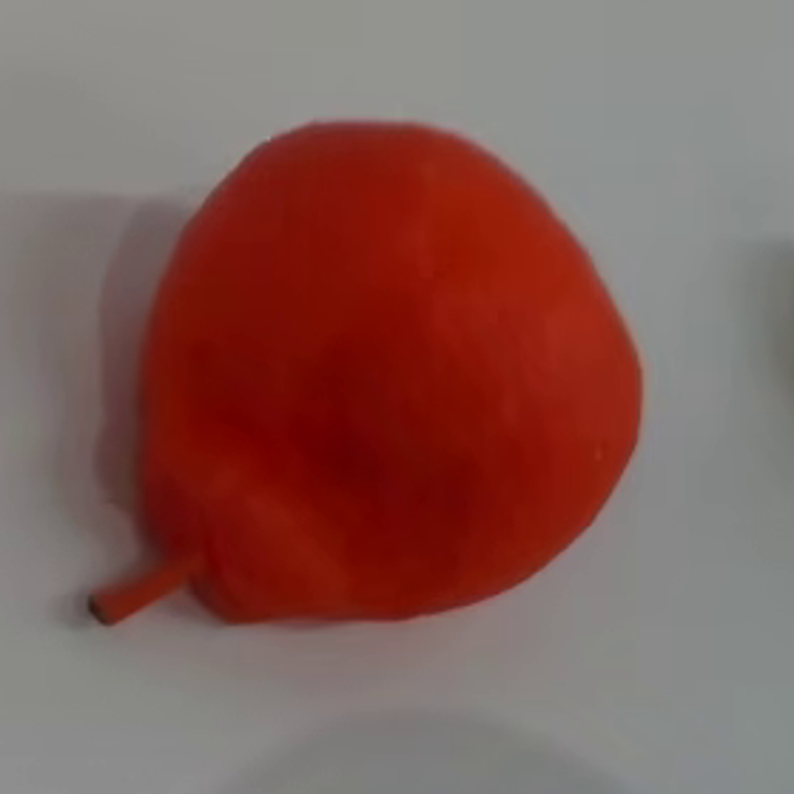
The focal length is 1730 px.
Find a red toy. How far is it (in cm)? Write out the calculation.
Pixel: (394, 379)
Endpoints: (143, 372), (638, 372)
Size in the image = 638 − 143 = 495 px
True size ≈ 8.0 cm
Distance from the camera = focal length × true size ÷ size in the image = 1730 × 8.0 ÷ 495 = 28.0 cm
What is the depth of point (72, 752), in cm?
27.1
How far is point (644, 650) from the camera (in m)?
0.336
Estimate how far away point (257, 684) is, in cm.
29.2
